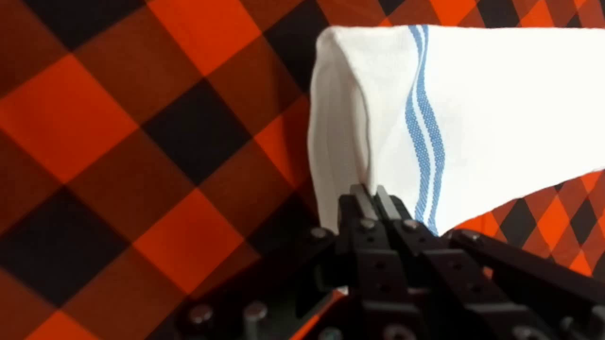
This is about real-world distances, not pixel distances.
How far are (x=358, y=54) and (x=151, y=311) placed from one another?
15.7cm

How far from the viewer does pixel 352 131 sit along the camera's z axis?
160 mm

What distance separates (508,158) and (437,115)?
0.08 m

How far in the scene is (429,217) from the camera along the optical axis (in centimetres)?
20.8

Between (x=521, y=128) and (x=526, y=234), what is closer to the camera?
(x=521, y=128)

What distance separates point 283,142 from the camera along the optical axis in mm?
191

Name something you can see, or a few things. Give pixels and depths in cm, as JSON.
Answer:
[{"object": "towel", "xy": [501, 104], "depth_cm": 23.5}]

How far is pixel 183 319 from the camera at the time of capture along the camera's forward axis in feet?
0.27

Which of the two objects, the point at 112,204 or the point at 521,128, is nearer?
the point at 112,204

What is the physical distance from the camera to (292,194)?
19.6 cm

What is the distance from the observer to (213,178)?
0.17 metres

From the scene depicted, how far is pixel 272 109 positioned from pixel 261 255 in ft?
0.26

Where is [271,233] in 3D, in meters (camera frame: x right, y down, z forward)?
(-0.017, 0.035, 0.193)

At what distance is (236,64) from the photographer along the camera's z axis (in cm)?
17.5

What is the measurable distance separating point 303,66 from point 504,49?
14.8 centimetres

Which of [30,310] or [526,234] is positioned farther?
[526,234]

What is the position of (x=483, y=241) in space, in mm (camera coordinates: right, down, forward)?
(61, 24, 118)

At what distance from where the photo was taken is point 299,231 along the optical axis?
20.1cm
